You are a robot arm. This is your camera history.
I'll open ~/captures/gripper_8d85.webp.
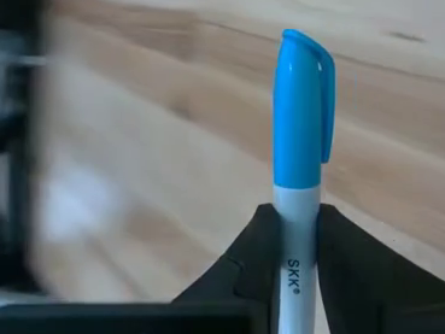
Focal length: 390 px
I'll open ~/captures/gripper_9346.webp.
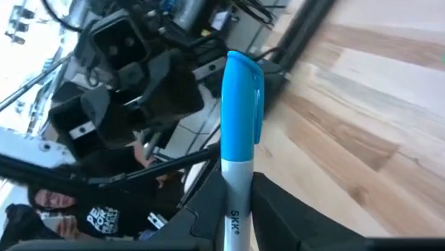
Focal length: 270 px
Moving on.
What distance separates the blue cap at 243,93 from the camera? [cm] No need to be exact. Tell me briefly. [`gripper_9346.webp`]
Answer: Depth: 9cm.
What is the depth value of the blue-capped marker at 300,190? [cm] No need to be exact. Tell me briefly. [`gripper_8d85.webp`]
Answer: Close to 10cm.
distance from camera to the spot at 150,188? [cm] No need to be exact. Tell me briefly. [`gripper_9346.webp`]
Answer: Looks like 62cm.
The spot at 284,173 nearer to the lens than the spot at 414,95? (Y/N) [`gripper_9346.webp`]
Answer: N.
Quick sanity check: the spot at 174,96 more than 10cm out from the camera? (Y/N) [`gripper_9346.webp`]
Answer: Y.
